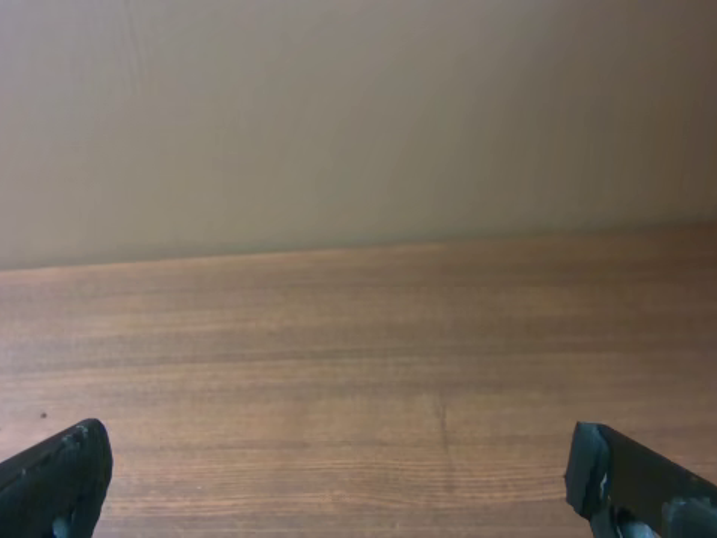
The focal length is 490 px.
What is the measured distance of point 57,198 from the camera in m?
0.61

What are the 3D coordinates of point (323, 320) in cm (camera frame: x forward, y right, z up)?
(47.9, -3.5, -5.1)

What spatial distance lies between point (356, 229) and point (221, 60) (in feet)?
0.85

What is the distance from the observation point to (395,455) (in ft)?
1.06

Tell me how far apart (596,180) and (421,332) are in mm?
343

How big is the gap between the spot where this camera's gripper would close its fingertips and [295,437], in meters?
0.27

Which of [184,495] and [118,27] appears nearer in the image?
[184,495]

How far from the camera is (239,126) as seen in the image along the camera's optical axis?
1.888 ft

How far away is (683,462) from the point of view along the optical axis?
307mm

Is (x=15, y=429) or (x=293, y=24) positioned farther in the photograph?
(x=293, y=24)

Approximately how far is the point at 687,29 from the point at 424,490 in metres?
0.57

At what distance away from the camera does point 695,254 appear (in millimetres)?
558

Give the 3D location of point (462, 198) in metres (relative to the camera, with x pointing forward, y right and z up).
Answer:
(0.625, 0.133, 0.091)

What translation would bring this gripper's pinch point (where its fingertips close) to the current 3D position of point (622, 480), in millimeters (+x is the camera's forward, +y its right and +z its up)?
(-14, 46, -1)

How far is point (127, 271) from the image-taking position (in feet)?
1.99

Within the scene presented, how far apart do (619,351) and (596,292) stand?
4.04 inches

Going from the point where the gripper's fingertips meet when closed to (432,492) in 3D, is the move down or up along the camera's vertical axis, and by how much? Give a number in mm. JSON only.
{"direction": "down", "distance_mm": 102}

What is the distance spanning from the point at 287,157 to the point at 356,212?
0.11 meters

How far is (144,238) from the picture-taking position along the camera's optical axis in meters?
0.64

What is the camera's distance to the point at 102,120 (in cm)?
56.6

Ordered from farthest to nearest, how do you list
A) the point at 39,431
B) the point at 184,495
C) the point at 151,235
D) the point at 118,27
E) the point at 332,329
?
the point at 151,235
the point at 118,27
the point at 332,329
the point at 39,431
the point at 184,495

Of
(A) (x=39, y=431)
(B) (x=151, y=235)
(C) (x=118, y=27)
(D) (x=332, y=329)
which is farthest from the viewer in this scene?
(B) (x=151, y=235)

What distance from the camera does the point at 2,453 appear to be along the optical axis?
13.47 inches

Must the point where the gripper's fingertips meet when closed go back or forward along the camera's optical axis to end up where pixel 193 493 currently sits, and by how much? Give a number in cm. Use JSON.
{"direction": "forward", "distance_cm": 20.9}

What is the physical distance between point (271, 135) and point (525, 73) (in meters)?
0.30

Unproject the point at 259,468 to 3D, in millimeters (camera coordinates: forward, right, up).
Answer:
(320, -66, -133)

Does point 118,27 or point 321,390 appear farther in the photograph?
point 118,27
